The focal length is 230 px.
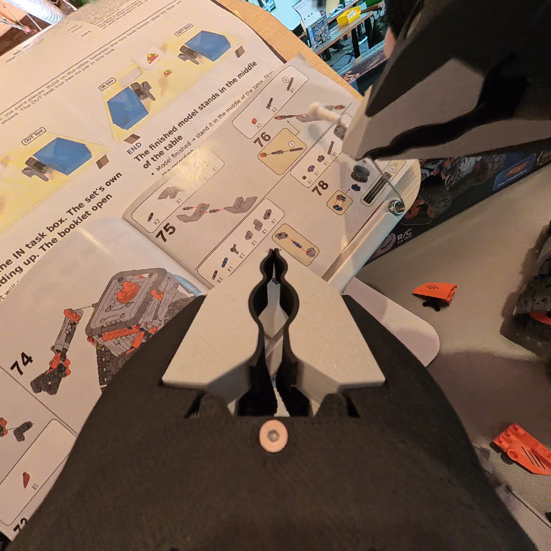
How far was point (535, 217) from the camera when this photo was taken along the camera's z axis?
28.7 cm

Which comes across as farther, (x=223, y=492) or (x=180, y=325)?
(x=180, y=325)

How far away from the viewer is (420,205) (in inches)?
12.06

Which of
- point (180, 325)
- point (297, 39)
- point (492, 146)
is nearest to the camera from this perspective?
point (180, 325)

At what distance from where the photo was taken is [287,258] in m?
0.120

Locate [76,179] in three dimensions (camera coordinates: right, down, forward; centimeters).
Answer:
(-12.7, -6.1, 14.8)

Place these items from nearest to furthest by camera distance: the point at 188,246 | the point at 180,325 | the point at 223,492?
1. the point at 223,492
2. the point at 180,325
3. the point at 188,246

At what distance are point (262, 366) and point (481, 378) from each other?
0.259 m

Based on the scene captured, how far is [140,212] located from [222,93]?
109 millimetres

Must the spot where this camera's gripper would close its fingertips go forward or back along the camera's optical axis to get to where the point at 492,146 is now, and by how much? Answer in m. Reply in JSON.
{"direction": "back", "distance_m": 0.046}

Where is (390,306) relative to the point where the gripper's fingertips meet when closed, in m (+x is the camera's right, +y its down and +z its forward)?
(0.148, 0.056, 0.147)

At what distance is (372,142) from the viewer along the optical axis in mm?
126

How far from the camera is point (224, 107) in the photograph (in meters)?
0.170

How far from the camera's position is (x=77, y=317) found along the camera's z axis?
121mm

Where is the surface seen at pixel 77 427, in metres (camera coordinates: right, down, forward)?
(-0.104, 0.080, 0.122)

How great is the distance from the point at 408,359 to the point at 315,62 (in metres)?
0.238

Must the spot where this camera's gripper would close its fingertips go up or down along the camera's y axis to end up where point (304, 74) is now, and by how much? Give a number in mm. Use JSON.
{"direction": "up", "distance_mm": 143}

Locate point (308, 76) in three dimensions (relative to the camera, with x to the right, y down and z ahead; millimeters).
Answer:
(26, -157, 182)

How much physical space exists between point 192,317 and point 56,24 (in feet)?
0.970

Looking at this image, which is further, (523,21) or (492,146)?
(492,146)

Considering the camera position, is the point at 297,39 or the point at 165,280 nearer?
the point at 165,280

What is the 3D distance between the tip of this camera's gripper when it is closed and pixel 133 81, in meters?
0.159

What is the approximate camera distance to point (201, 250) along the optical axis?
14.8cm

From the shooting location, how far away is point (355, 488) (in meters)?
0.042

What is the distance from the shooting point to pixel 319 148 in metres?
0.174

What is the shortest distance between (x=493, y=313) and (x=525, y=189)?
0.199 m

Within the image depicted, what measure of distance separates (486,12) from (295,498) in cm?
11.3
